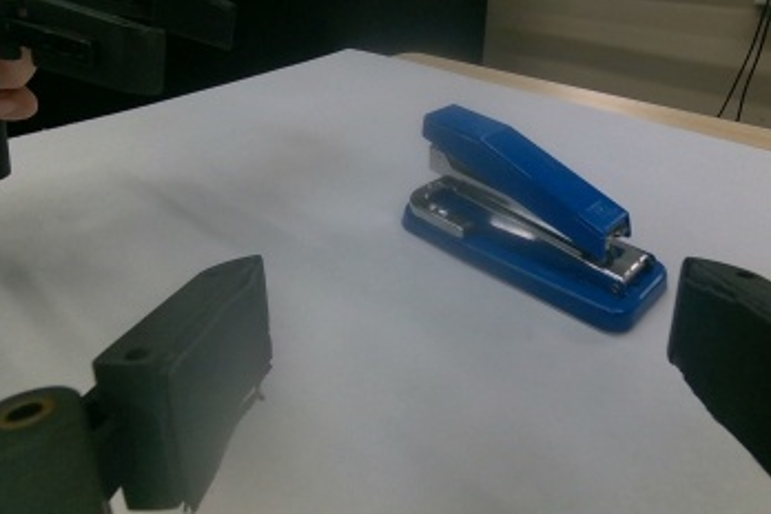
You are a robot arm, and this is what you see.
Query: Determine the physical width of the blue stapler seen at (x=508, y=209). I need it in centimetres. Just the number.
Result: 5.7
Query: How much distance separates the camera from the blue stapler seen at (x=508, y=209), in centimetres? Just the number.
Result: 23.1
